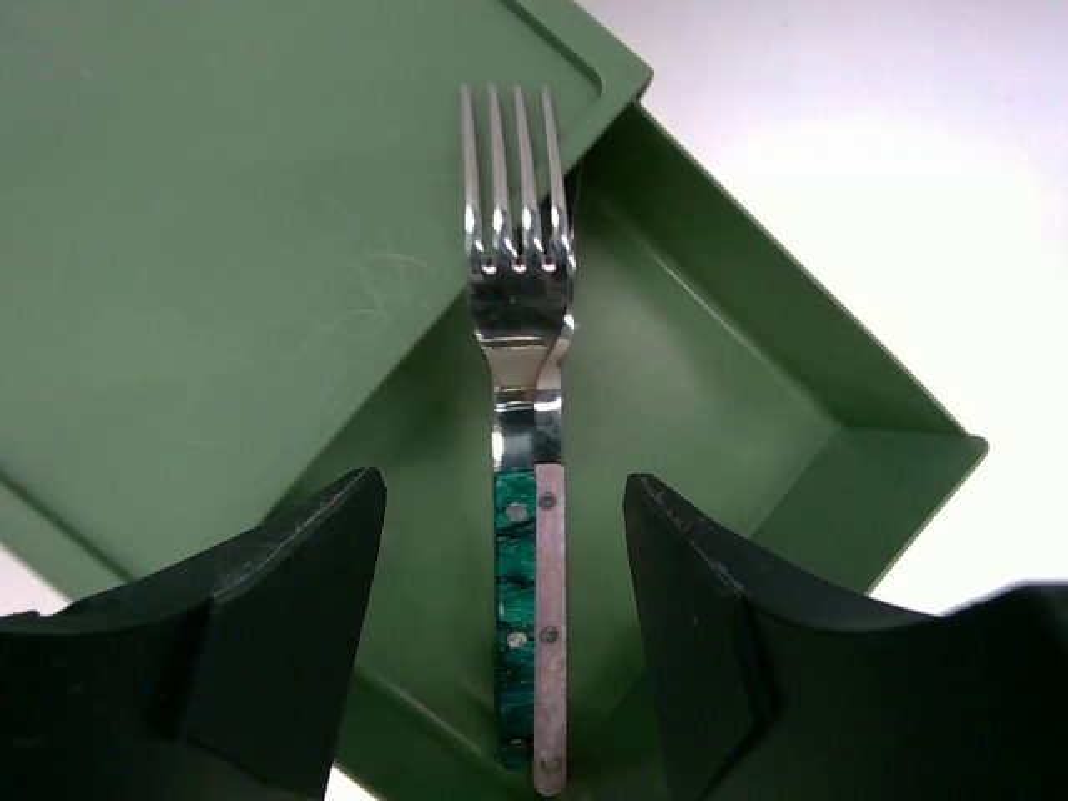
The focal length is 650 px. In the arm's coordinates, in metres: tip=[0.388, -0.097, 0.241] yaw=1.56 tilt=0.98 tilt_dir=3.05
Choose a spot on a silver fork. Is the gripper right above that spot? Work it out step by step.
Silver fork: pixel (521, 291)
Going straight down, the gripper lands at: (493, 482)
Error right in the image ≈ 0.004 m
Error up in the image ≈ 0.045 m
Image right, in the arm's axes = (cos(yaw), sin(yaw)) = (cos(1.56), sin(1.56)) = (0.011, 1.000)
Image up, in the arm's axes = (-sin(yaw), cos(yaw)) = (-1.000, 0.011)
Move = error right × image right + error up × image up = 0.004 × (0.011, 1.000) + 0.045 × (-1.000, 0.011) = (-0.045, 0.004) m
Target = tip + move = (0.388, -0.097) + (-0.045, 0.004) = (0.343, -0.093) m
Length of the move = √((-0.045)² + 0.004²) = 0.045 m
Lined up (within 0.02 m)? 0.045 ≥ 0.02, so no
